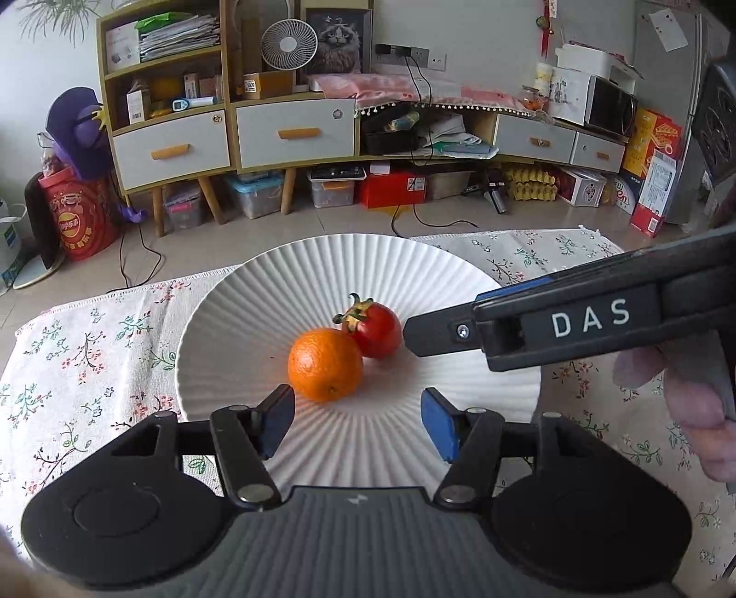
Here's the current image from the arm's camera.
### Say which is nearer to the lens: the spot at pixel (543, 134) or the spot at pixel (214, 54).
the spot at pixel (214, 54)

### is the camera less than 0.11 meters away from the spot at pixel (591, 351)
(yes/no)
yes

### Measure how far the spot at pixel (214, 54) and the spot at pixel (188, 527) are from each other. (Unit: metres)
1.117 meters

